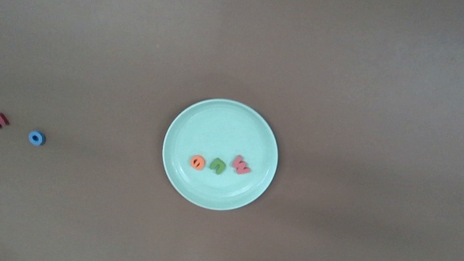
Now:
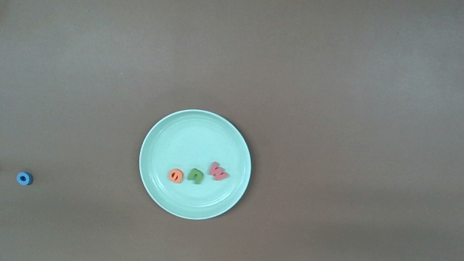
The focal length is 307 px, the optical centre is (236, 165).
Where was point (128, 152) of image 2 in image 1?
[151, 130]
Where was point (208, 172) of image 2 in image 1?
[231, 164]
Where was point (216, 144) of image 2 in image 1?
[245, 137]
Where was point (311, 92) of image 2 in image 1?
[351, 102]
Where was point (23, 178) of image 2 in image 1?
[35, 137]
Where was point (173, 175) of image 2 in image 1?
[195, 161]
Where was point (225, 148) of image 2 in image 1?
[253, 143]
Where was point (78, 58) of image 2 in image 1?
[112, 21]
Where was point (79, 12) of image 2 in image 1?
out of view
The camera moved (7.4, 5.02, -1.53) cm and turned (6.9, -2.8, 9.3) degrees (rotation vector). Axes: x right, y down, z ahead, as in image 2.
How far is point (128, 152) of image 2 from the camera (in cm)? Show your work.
In image 1: (151, 130)
Lens distortion: small
Corrected for the turn = (151, 130) rotated by (-6.9, 2.8, -9.3) degrees = (166, 180)
Parallax in x = 166 − 128 = 38 px
Pixels from centre = 166 − 236 = -70 px
Depth = (focal length × move right − pixels from centre × move ahead) / parallax = (307 × 7.4 − (-70) × (-1.53)) / 38 = (2271.8 − 107.1) / 38 = 2164.7 / 38 = 57.0 cm
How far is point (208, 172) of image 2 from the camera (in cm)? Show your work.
In image 1: (231, 164)
Lens distortion: small
Corrected for the turn = (231, 164) rotated by (-6.9, 2.8, -9.3) degrees = (249, 201)
Parallax in x = 249 − 208 = 41 px
Pixels from centre = 249 − 236 = 13 px
Depth = (focal length × move right − pixels from centre × move ahead) / parallax = (307 × 7.4 − 13 × (-1.53)) / 41 = (2271.8 − (-19.89)) / 41 = 2291.69 / 41 = 55.9 cm
